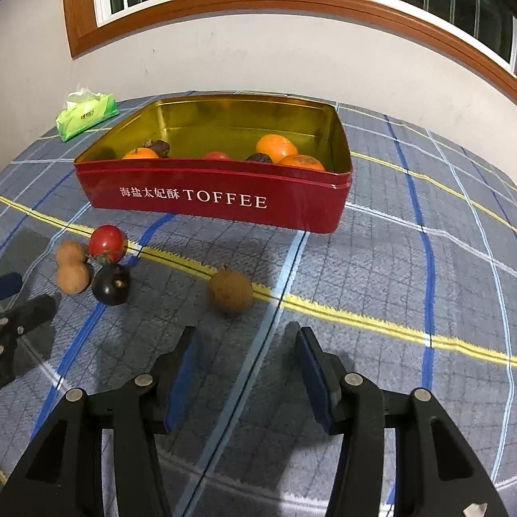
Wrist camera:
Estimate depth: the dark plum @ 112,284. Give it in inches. The dark plum @ 112,284 sits about 5.1 inches away.
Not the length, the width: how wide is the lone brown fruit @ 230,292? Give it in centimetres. It's about 2.5 centimetres across.
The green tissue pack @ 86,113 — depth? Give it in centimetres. It's roughly 33.6 centimetres from the lens.
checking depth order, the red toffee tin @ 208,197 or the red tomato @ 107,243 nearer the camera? The red tomato, by the look of it.
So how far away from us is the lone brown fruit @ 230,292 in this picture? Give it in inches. I'd estimate 4.9 inches.
